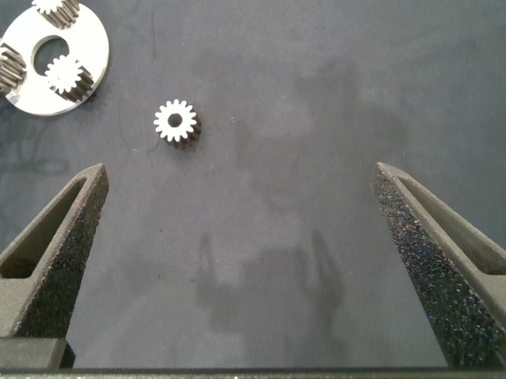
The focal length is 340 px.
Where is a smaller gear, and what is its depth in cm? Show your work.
Location: (178, 125)
Opposite edges: (165, 104), (189, 142)
Size in the image = √((189 - 165)² + (142 - 104)²) = 45 px
Real size ≈ 4.4 cm
Distance from the camera = focal length · real size / size in the image = 340 · 4.4 / 45 = 33.2 cm
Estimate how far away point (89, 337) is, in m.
0.338
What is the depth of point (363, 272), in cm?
30.2
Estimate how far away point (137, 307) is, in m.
0.333
